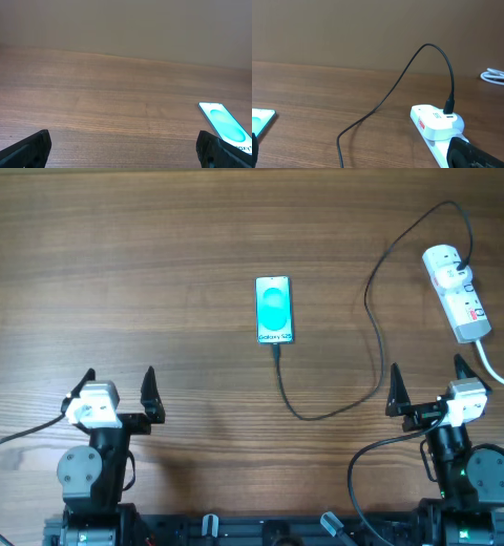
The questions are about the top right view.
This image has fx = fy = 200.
The forward distance from the fingertips along the gripper's axis to the socket near column 437, row 129 is 17cm.
The arm's lateral step to align the jaws with the socket near column 437, row 129 is 13cm to the right.
